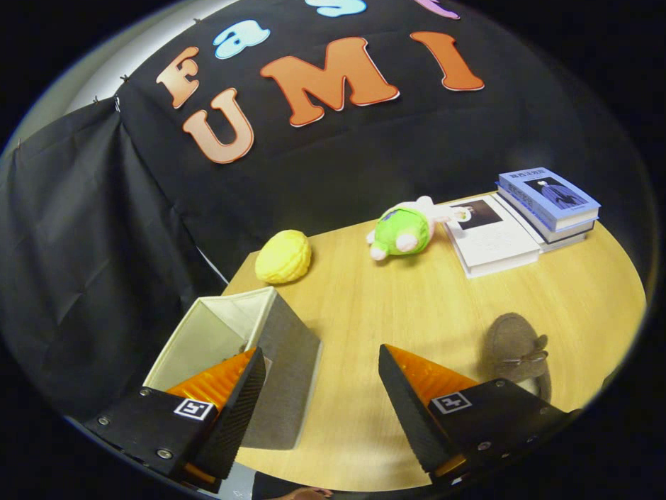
So which is further, the yellow ridged ball-like toy or the white book?
the yellow ridged ball-like toy
distance from the grey fabric storage box seen at (277, 358) to the yellow ridged ball-like toy seen at (283, 257)? (in centimetres)
33.5 cm
I'm about to grab the yellow ridged ball-like toy. How wide is it? (in centimetres)
14.8 cm
Tell me the distance from the viewpoint to the grey fabric storage box. (in centimetres)
27.6 cm
